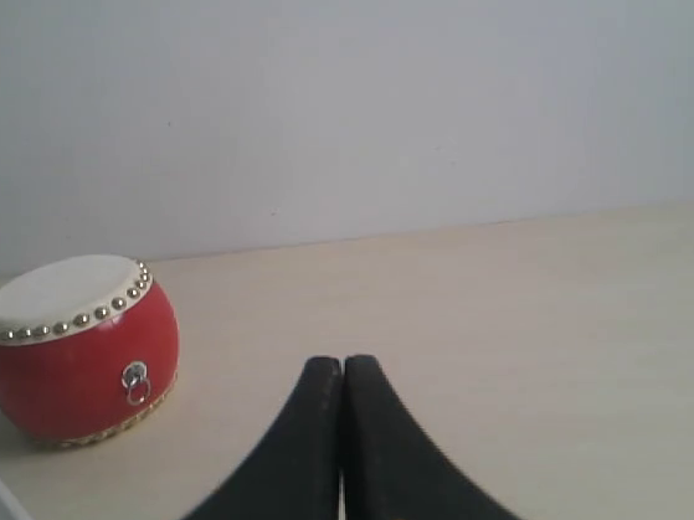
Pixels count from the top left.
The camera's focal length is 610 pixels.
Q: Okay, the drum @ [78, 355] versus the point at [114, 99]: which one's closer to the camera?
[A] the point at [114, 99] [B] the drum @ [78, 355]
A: [B] the drum @ [78, 355]
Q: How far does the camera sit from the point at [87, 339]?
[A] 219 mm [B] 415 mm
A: [B] 415 mm
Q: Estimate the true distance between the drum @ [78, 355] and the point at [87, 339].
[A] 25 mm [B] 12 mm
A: [B] 12 mm
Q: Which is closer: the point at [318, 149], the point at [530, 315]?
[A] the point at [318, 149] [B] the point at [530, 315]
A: [B] the point at [530, 315]
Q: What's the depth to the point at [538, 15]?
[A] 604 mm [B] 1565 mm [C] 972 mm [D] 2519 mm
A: [A] 604 mm
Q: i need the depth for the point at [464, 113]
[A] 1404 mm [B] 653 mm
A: [B] 653 mm
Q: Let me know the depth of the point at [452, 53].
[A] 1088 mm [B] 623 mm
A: [B] 623 mm
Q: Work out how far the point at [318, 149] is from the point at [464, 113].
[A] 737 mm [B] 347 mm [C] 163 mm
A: [C] 163 mm
